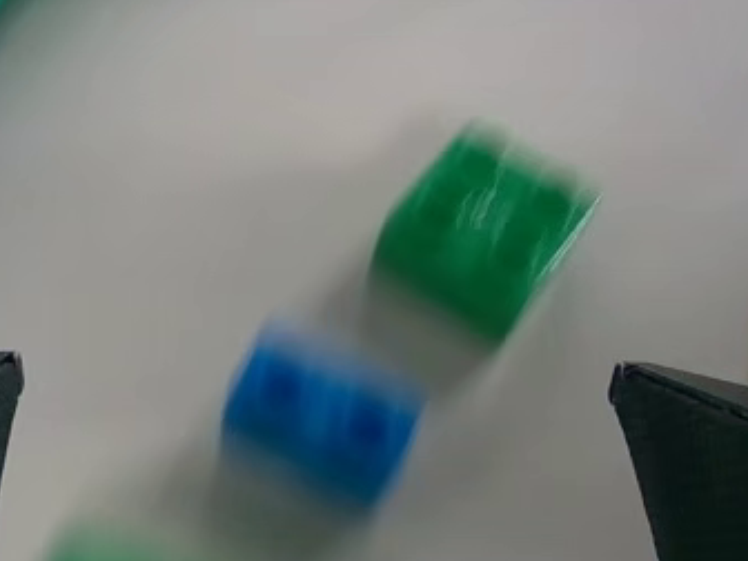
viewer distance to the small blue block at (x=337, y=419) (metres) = 0.16
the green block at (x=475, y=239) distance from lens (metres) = 0.18
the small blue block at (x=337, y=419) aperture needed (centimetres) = 2
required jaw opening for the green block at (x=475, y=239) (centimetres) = 3
